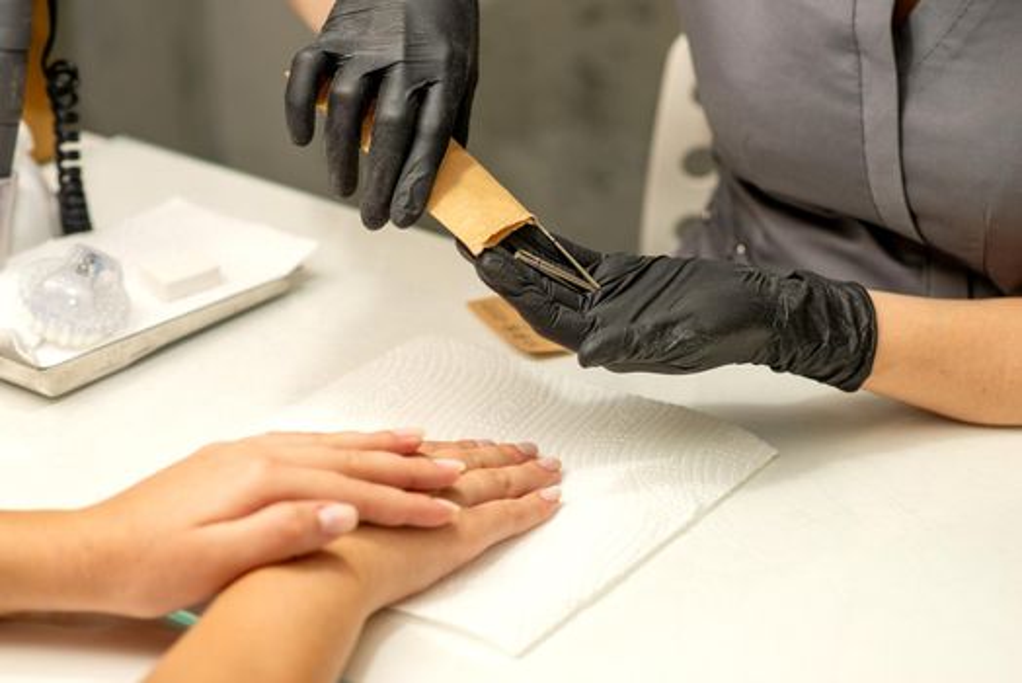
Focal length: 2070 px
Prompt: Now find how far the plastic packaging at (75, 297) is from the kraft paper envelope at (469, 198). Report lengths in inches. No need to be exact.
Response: ~9 inches

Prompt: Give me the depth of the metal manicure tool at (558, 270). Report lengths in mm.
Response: ~1042 millimetres

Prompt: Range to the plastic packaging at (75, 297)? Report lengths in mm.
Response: ~1112 millimetres

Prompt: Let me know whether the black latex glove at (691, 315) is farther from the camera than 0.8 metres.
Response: Yep

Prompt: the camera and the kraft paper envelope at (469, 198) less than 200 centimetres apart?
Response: Yep

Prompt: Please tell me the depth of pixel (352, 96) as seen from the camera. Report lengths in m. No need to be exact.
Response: ~1.07 metres

